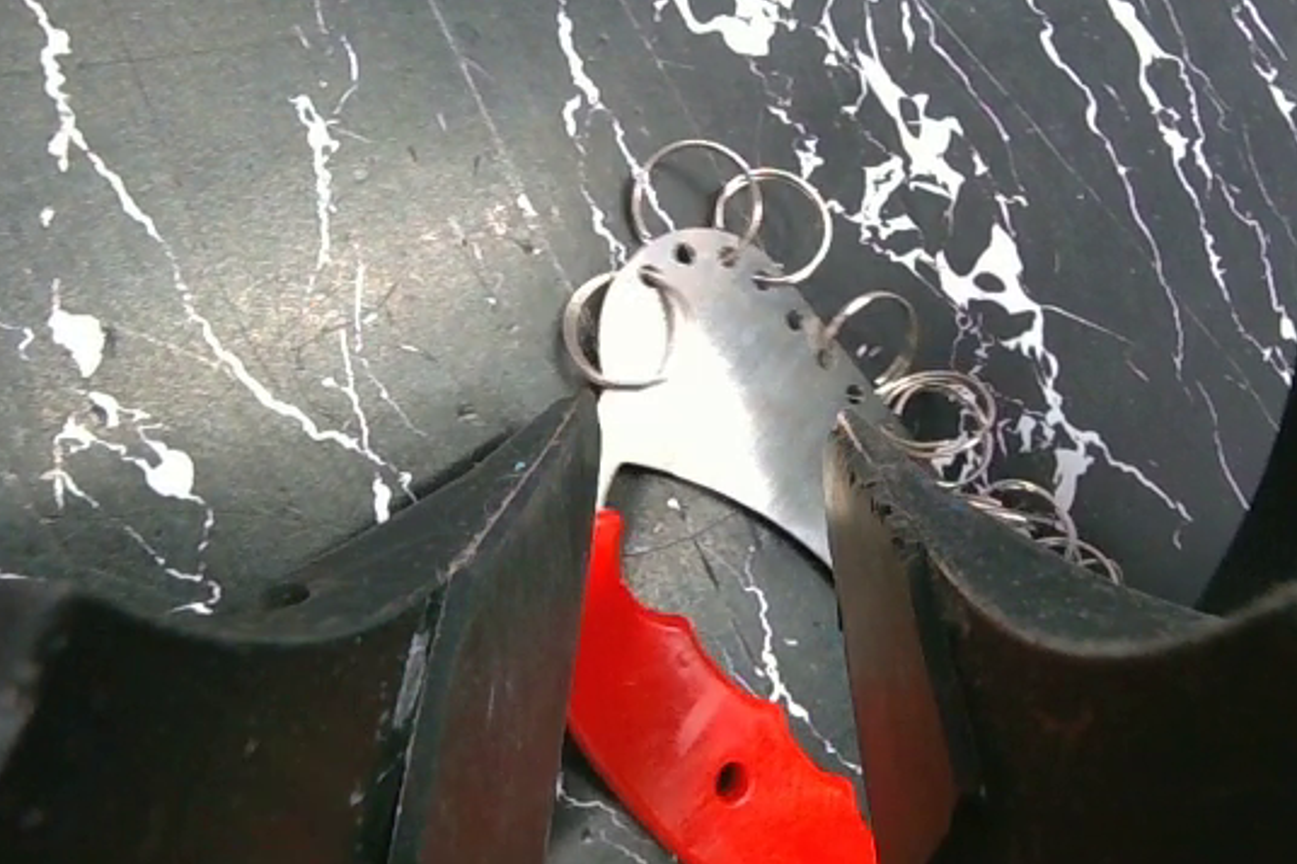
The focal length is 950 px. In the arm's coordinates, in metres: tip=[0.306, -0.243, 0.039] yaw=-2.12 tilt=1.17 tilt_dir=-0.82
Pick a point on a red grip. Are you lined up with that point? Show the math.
Red grip: at (700, 756)
Where the gripper would land if lowered vertically: (639, 445)
Offset right in the picture ~ 0.011 m
Offset up in the picture ~ -0.052 m
Picture right, in the arm's axes = (cos(yaw), sin(yaw)) = (cos(-2.12), sin(-2.12)) = (-0.522, -0.853)
Picture up, in the arm's axes = (-sin(yaw), cos(yaw)) = (0.853, -0.522)
Move = offset right * picture right + offset up * picture up = 0.011 * (-0.522, -0.853) + (-0.052) * (0.853, -0.522) = (-0.050, 0.018) m
Target = tip + move = (0.306, -0.243) + (-0.050, 0.018) = (0.256, -0.225) m
Length of the move = sqrt((-0.050)**2 + 0.018**2) = 0.053 m
Lined up (within 0.02 m)? 0.053 >= 0.02, so no
